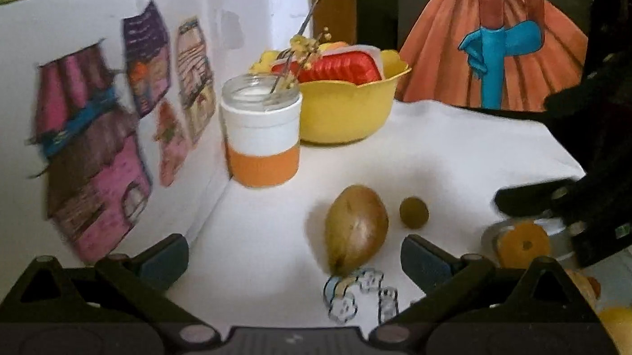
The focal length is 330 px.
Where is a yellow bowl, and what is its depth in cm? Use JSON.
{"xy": [340, 111], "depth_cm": 38.6}
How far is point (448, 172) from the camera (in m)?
0.376
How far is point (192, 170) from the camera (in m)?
0.268
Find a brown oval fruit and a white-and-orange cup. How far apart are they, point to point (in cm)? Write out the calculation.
Brown oval fruit: pixel (357, 218), depth ≈ 24.5 cm
White-and-orange cup: pixel (260, 119), depth ≈ 31.5 cm
Gap across the image ≈ 11.5 cm
Depth gap = 31.5 - 24.5 = 7.0 cm
Distance = sqrt(gap across the image^2 + depth gap^2) = sqrt(11.5^2 + 7.0^2) = 13.5 cm
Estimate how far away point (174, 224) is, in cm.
23.1
